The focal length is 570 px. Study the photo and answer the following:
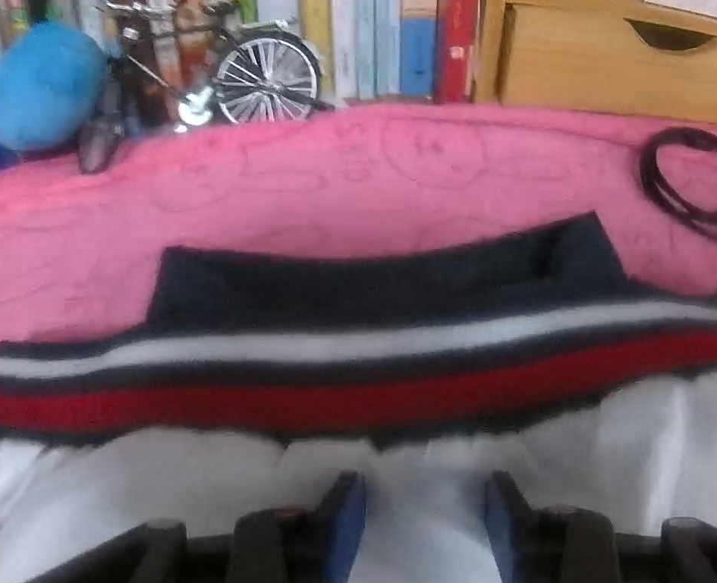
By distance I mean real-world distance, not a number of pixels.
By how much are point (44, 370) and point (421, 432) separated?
133 mm

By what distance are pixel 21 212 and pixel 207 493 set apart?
251 millimetres

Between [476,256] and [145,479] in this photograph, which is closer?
[145,479]

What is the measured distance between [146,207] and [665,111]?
0.335 m

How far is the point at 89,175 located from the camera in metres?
0.310

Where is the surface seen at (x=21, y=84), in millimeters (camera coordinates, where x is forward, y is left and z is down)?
(263, 192, -120)

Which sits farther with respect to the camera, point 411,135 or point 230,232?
point 411,135

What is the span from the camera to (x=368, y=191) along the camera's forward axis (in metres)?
0.288

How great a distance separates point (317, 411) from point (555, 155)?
0.739 ft

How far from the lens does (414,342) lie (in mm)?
179

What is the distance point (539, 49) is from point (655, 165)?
100mm

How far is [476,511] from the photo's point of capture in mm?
145

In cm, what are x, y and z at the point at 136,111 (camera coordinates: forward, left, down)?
(32.8, 14.2, -11.6)

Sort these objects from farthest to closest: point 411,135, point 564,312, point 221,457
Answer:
point 411,135, point 564,312, point 221,457

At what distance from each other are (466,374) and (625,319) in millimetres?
56

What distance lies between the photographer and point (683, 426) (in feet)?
0.429

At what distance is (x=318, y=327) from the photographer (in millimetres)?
185

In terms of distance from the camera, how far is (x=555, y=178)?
295 mm

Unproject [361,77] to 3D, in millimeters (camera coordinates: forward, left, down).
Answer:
(365, 1, -146)

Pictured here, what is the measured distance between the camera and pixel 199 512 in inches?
5.11

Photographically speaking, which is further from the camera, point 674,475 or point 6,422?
point 6,422

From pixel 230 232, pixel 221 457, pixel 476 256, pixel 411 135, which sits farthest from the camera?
pixel 411 135

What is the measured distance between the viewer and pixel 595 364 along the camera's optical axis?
15.9 cm
